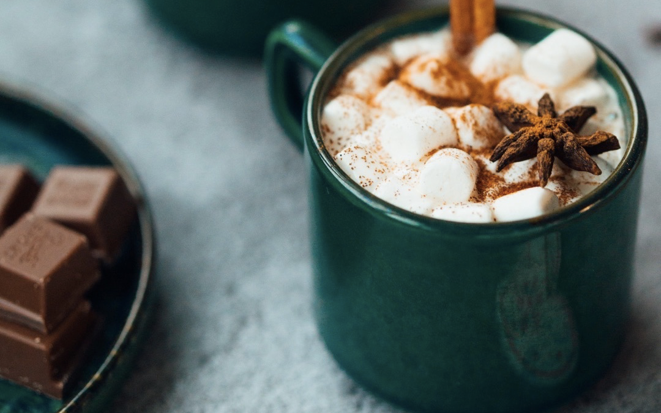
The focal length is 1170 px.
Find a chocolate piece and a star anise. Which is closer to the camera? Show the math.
Chocolate piece: pixel (89, 205), depth ≈ 32.3 cm
Star anise: pixel (549, 138), depth ≈ 26.6 cm
Comparison: 26.6 < 32.3
Answer: star anise
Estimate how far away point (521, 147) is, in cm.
26.5
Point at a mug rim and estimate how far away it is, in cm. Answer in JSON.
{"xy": [471, 227], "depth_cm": 24.8}
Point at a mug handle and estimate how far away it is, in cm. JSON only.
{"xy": [286, 71], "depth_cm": 32.3}
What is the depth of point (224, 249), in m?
0.350
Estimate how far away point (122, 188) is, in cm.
33.2
